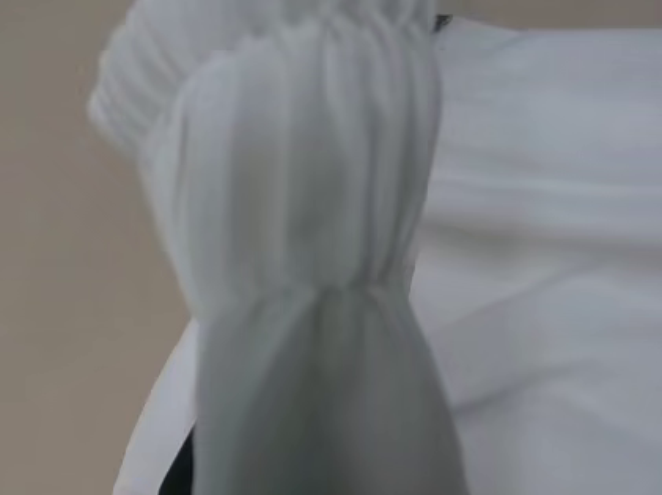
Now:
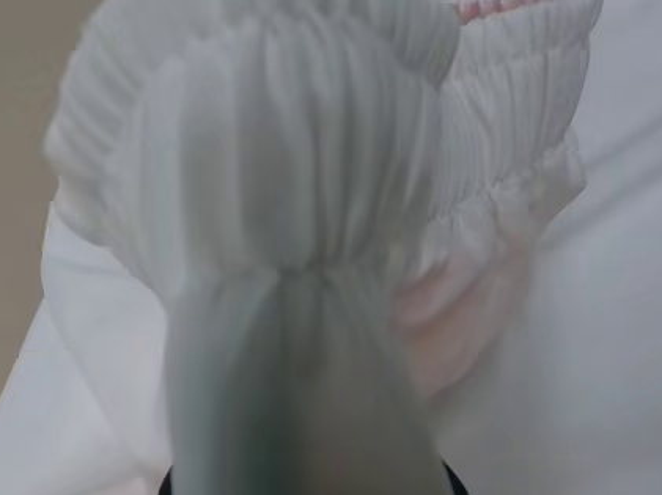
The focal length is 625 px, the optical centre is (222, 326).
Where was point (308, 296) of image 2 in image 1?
moved
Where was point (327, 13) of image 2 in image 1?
moved
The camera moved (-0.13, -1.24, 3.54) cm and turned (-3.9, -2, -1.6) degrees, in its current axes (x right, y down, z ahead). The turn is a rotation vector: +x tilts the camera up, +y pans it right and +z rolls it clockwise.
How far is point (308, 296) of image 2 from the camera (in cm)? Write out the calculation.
Same point in image 1: it moved, so can't triangulate
Estimated depth ≈ 8.1 cm
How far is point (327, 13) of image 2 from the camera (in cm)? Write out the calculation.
Same point in image 1: it moved, so can't triangulate
Estimated depth ≈ 8.6 cm
